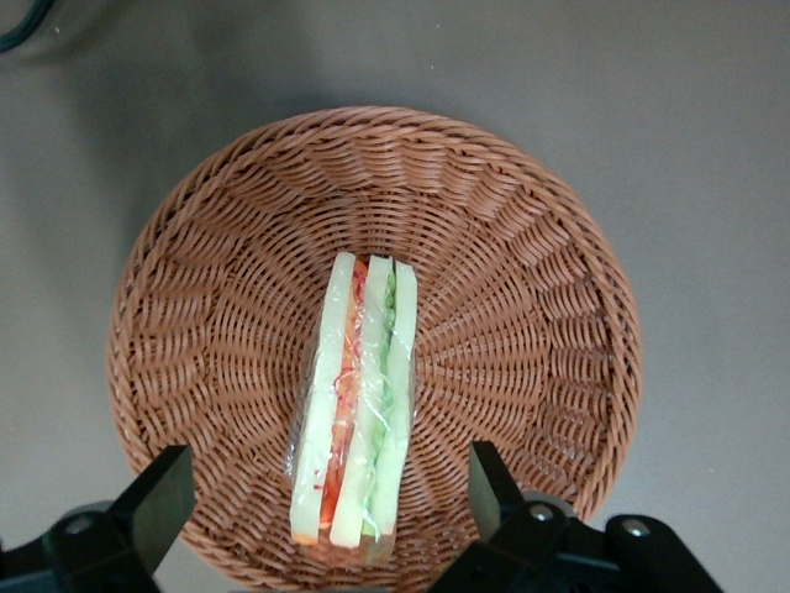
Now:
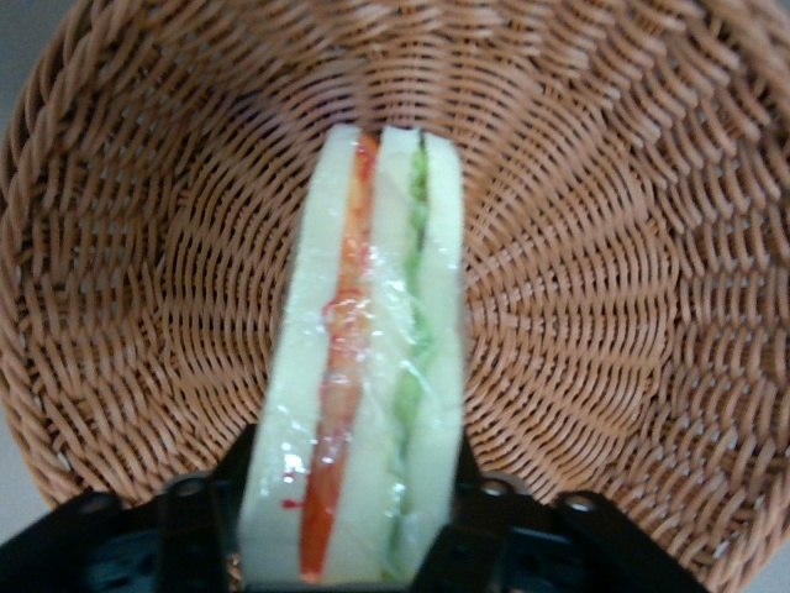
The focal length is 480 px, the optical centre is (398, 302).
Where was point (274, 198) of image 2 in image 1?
[292, 283]
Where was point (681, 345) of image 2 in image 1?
[551, 391]
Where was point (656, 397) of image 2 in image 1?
[535, 423]
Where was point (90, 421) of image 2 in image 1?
[163, 422]
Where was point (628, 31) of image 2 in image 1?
[514, 206]
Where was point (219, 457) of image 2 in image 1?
[240, 451]
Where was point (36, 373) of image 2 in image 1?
[135, 390]
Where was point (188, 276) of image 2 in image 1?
[230, 328]
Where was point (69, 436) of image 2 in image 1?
[151, 431]
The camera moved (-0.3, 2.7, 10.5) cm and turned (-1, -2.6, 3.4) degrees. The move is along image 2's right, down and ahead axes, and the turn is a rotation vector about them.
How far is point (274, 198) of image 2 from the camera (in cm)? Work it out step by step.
In image 1: (292, 283)
Lens distortion: small
Corrected for the turn = (292, 283) rotated by (1, 2.6, -3.4) degrees = (313, 280)
Shift in y = 280 − 198 = 82 px
Pixels from centre = 280 − 302 = -22 px
Depth = (focal length × move down − pixels from centre × move ahead) ÷ shift = (480 × 2.7 − (-22) × 10.5) ÷ 82 = (1296 − (-231)) ÷ 82 = 1527 ÷ 82 = 18.6 cm
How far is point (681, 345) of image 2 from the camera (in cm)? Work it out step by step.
In image 1: (551, 391)
Lens distortion: small
Corrected for the turn = (551, 391) rotated by (1, 2.6, -3.4) degrees = (580, 374)
Shift in x = 580 − 681 = -101 px
Pixels from centre = 580 − 398 = 182 px
Depth = (focal length × move right − pixels from centre × move ahead) ÷ shift = (480 × (-0.3) − 182 × 10.5) ÷ (-101) = (-144 − 1911) ÷ (-101) = -2055 ÷ (-101) = 20.3 cm
